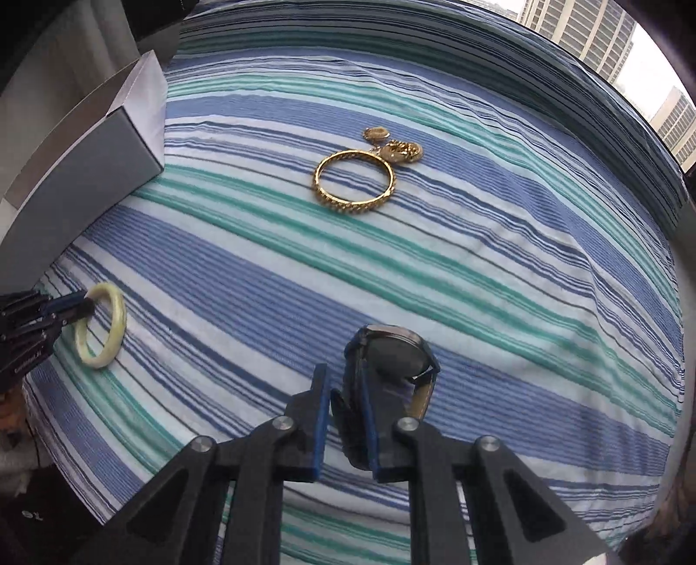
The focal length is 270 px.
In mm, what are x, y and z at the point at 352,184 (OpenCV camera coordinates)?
(6, -94, 203)

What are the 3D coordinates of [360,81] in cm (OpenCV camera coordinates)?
(2.1, -28.5, 26.0)

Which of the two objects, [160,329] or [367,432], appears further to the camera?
[160,329]

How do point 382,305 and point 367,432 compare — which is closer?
point 367,432

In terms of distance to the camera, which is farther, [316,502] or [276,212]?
[276,212]

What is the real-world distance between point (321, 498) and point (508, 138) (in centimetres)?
39.5

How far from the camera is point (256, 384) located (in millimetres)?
159

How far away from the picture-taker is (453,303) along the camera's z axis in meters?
0.174

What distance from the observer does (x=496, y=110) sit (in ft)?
0.825

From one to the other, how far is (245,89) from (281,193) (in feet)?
0.744

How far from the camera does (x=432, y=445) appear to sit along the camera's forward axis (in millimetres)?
63

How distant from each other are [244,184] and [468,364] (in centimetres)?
22.7

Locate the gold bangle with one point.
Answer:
(355, 183)

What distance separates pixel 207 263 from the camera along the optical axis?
184 mm

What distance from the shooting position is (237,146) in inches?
8.78

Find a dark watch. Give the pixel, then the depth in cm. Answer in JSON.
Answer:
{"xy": [398, 352], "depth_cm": 13.3}

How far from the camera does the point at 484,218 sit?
0.640 feet

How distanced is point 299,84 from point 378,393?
1.194ft

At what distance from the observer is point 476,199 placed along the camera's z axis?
0.662 feet
